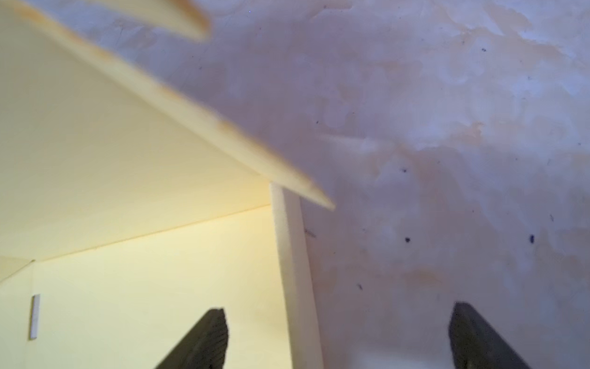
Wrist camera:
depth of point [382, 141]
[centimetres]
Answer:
roughly 16.6 cm
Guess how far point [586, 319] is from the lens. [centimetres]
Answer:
roughly 13.0 cm
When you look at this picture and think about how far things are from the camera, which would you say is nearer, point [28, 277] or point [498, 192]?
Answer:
point [498, 192]
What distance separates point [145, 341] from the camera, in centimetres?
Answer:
roughly 17.5 cm
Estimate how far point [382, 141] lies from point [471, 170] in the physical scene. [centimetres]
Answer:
roughly 4.8 cm
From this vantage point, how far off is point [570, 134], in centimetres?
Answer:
roughly 14.3 cm
